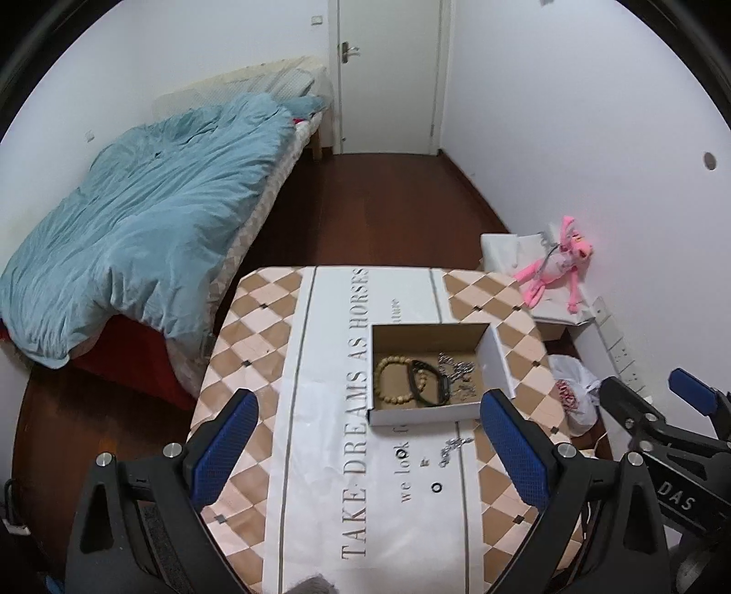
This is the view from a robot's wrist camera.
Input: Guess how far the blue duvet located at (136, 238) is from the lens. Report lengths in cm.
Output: 37.0 cm
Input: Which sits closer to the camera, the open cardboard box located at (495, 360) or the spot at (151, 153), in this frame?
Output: the open cardboard box located at (495, 360)
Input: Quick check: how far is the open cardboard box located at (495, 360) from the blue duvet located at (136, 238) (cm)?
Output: 62.9 cm
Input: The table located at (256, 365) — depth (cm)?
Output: 40.4 cm
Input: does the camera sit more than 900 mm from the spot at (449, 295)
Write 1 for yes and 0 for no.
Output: 0
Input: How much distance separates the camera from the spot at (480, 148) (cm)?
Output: 144.6 cm
